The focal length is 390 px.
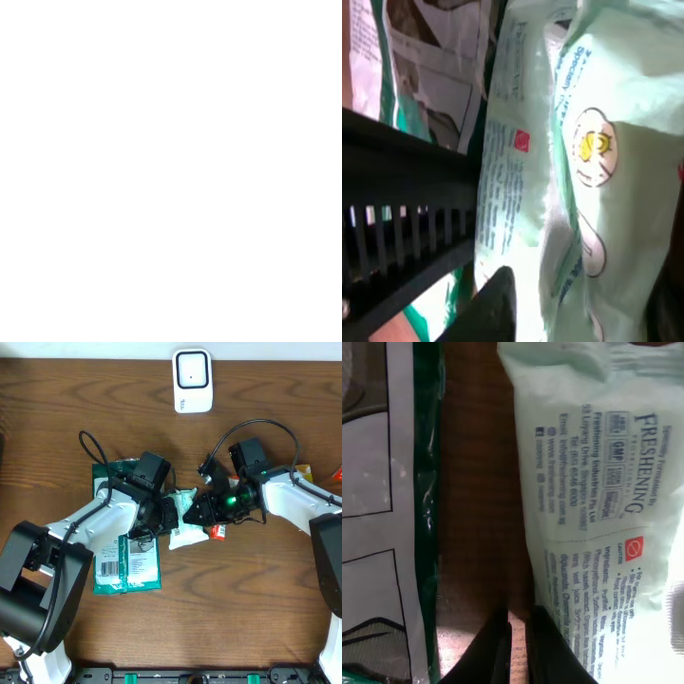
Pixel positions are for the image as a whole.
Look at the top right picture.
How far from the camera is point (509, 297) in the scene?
0.089m

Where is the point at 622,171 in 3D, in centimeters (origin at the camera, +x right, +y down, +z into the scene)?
(2.1, 0.0, 7.3)

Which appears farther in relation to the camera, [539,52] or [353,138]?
[353,138]

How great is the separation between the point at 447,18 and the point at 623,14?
0.082 meters

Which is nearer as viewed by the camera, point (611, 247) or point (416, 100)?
point (611, 247)

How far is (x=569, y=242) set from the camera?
9.1cm

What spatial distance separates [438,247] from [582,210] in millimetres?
64

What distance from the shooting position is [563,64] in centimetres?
8.0

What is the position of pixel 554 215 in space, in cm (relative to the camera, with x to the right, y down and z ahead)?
(1.0, 1.1, 9.6)

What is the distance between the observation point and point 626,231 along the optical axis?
0.246 ft

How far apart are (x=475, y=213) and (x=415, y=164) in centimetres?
2.5

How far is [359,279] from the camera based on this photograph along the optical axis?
11.7cm

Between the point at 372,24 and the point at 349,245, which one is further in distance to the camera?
the point at 372,24

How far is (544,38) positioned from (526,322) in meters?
0.073

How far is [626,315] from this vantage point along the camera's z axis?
7.7cm

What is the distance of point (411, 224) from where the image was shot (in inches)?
4.59

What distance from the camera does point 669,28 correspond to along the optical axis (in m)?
0.075
